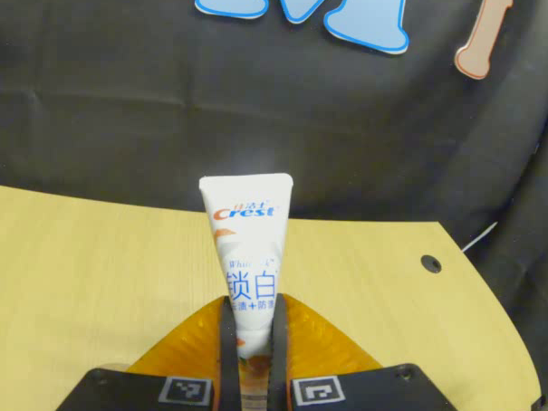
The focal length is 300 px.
**Question:** What's the z-distance of the spot at 312,41 from the camera in cm? Just the number.
**Answer:** 43.0

**Question:** Which lies at a shorter distance from the camera: the spot at 422,226 or the spot at 261,285?
**Answer:** spot at 261,285

**Question:** Range to the spot at 409,71 in cm? Just the number.
**Answer:** 48.9

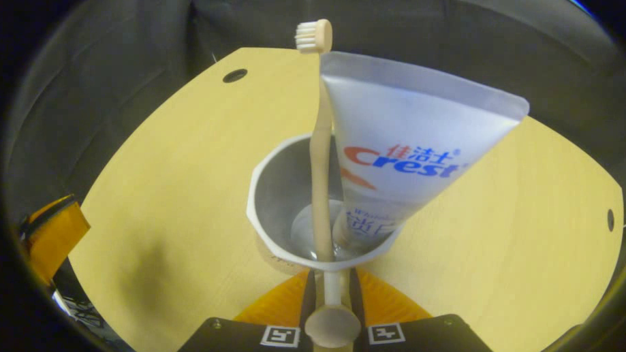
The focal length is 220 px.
**Question:** What's the z-distance of the spot at 228,58 from the camera in cm? Just the number.
**Answer:** 48.4

**Question:** Which lies at a shorter distance from the camera: the spot at 408,294 or the spot at 398,258?
**Answer:** spot at 408,294

**Question:** Range to the spot at 201,205 in cm? Just the number.
**Answer:** 24.4

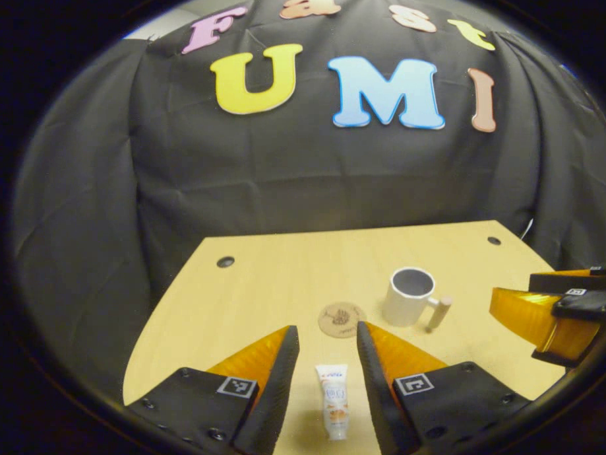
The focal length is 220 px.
**Question:** What's the z-distance of the spot at 169,300 from the camera in cm? Just the number.
**Answer:** 41.0

**Question:** Which lies at a shorter distance from the camera: the spot at 436,195 or the spot at 424,125?
**Answer:** spot at 424,125

**Question:** Range to the spot at 430,131 in cm? Just the number.
**Answer:** 58.0

